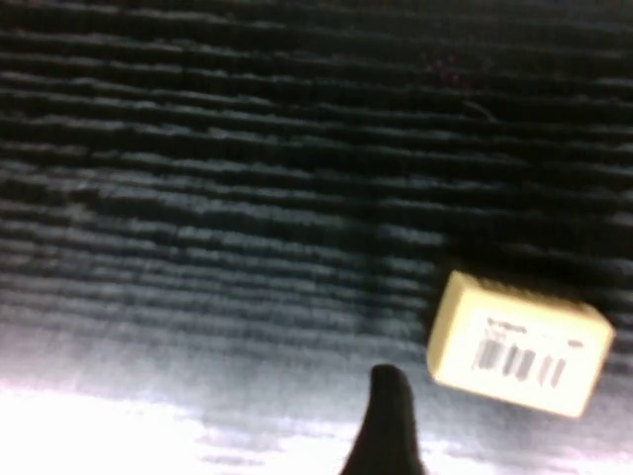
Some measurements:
1. The eraser at (521, 342) — depth? No need to be exact. Spell it out.
thirteen centimetres
2. How far is pixel (466, 428) from me, looking through this camera? No need to be exact. Spell it out.
sixteen centimetres
3. Could you estimate how far pixel (281, 444) is from the camera? No need to be exact. Spell it out.
sixteen centimetres
4. Depth of pixel (312, 195) from the viewer? No need to be exact. Spell it out.
fourteen centimetres
5. How far into the scene is pixel (446, 213), counting from the camera? No need to be exact. Spell it out.
fourteen centimetres
6. Find the distance between pixel (192, 137) and the camera. No need to be exact. Spell it out.
fourteen centimetres
